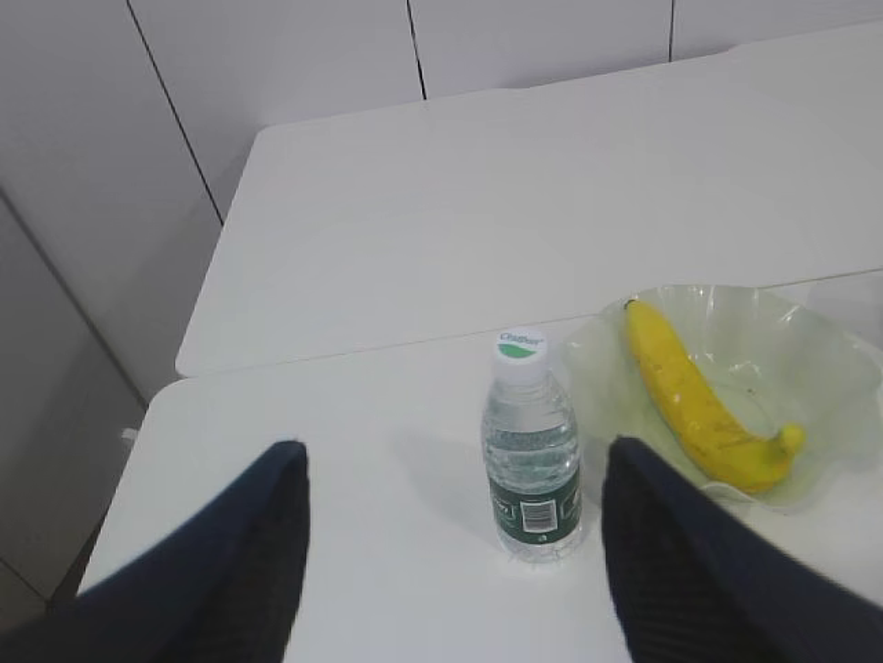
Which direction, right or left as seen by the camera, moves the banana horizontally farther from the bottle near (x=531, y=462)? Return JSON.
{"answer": "right"}
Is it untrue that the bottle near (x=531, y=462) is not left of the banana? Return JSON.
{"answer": "yes"}
